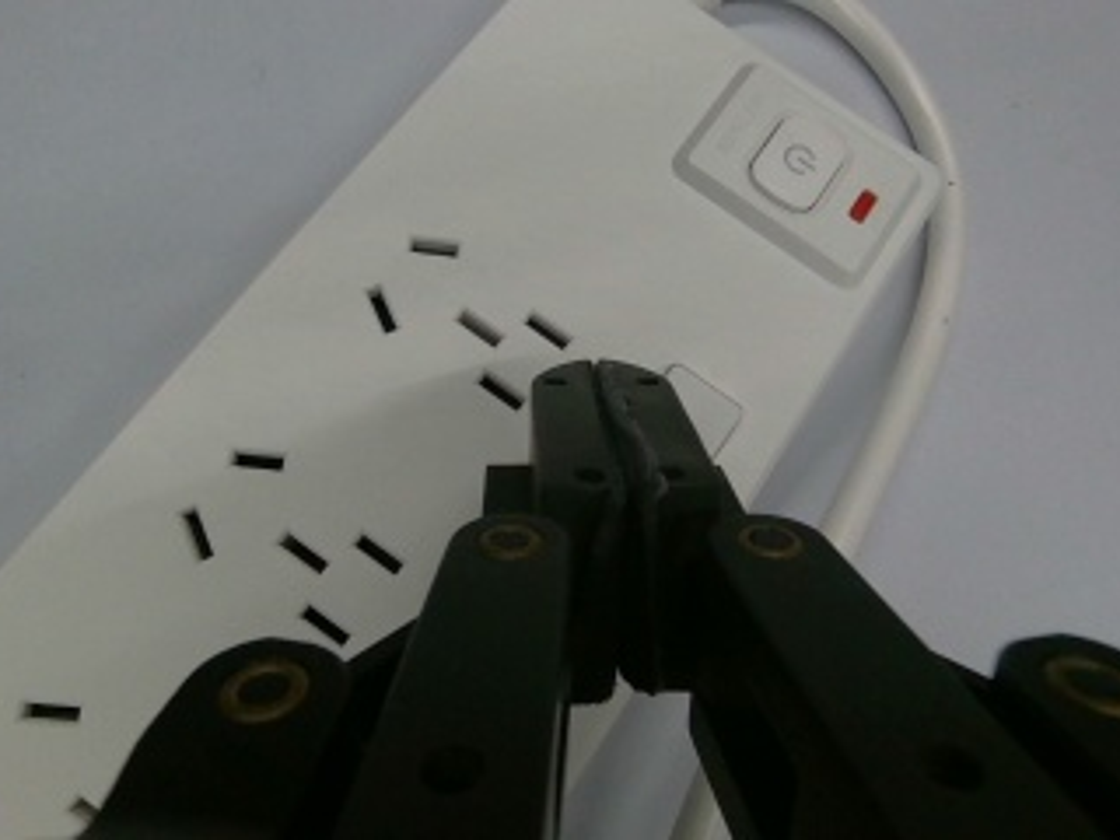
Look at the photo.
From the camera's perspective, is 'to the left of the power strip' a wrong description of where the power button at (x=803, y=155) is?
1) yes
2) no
1)
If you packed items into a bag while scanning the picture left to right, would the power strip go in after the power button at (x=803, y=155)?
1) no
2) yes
1)
